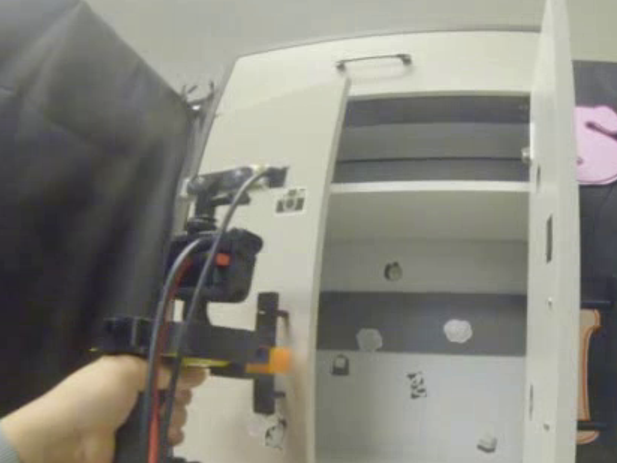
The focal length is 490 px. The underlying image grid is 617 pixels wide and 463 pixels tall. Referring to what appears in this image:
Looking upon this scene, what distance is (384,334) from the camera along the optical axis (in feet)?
2.795

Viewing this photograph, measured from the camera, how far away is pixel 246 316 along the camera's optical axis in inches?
22.45

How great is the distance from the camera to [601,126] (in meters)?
0.886

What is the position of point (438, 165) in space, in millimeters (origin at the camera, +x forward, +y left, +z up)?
(892, -237, 147)

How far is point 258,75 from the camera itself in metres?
0.756

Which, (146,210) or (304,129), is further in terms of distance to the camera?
(146,210)

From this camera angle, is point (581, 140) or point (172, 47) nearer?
point (581, 140)

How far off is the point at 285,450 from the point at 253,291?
0.678 feet

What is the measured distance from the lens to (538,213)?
0.487 metres

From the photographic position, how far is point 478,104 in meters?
0.659

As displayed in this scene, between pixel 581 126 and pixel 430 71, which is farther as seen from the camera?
pixel 581 126

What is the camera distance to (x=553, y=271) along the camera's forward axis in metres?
0.324

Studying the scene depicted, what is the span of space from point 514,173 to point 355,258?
34.8cm

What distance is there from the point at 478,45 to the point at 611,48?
1.875m

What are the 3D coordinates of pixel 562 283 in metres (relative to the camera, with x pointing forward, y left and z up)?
(0.287, -0.169, -0.036)

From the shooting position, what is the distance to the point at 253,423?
52.6cm

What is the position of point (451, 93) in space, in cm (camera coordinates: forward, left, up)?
(64.6, -18.3, 23.0)

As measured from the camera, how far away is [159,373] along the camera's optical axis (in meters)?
0.319

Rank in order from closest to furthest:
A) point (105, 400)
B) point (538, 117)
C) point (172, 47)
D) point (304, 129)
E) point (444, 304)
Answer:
point (105, 400), point (538, 117), point (304, 129), point (444, 304), point (172, 47)

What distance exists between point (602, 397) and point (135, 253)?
1.061 meters

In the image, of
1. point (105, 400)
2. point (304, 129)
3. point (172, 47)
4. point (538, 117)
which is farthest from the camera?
point (172, 47)

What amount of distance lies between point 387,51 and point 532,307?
494 mm

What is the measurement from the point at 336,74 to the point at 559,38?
0.398 m
